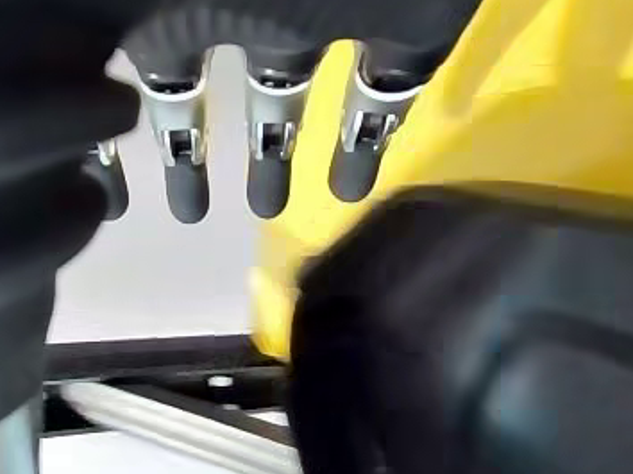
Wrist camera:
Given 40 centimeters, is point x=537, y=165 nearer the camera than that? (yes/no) Yes
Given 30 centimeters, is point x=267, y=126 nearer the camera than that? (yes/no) Yes
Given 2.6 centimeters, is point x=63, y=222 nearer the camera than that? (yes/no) No
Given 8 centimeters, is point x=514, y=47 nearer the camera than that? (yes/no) No
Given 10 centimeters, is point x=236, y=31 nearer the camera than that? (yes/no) Yes
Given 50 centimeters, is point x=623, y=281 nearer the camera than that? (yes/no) Yes
